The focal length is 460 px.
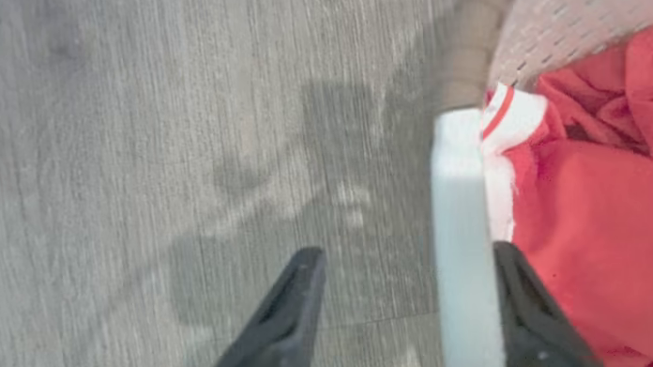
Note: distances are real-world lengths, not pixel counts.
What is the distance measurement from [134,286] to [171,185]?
56 mm

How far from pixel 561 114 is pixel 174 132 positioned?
0.19 meters

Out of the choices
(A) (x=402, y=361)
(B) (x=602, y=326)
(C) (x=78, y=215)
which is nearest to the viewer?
(B) (x=602, y=326)

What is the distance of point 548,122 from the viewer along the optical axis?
0.625 feet

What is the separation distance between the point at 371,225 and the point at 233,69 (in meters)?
0.11

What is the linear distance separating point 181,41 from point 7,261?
0.477 feet

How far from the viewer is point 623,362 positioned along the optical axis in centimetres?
17.5

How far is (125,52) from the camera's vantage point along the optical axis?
0.865ft

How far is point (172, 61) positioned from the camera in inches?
10.25

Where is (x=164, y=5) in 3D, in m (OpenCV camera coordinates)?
(-0.082, -0.093, 0.262)

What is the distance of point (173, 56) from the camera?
0.854 feet

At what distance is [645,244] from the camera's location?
6.73 inches

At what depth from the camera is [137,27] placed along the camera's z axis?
0.863 ft

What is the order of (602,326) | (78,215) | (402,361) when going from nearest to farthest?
1. (602,326)
2. (402,361)
3. (78,215)

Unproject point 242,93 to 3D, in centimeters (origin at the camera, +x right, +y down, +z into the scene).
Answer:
(-4.2, -4.7, 25.5)

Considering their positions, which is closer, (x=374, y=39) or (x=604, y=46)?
(x=604, y=46)

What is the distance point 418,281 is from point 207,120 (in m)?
0.14

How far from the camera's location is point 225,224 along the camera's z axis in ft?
0.83

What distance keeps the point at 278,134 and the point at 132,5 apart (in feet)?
0.33

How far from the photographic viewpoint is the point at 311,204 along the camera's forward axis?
0.818 feet

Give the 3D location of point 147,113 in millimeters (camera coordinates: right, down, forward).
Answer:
(-90, -36, 261)

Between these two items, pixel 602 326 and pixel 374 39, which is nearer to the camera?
pixel 602 326

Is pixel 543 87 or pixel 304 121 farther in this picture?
pixel 304 121
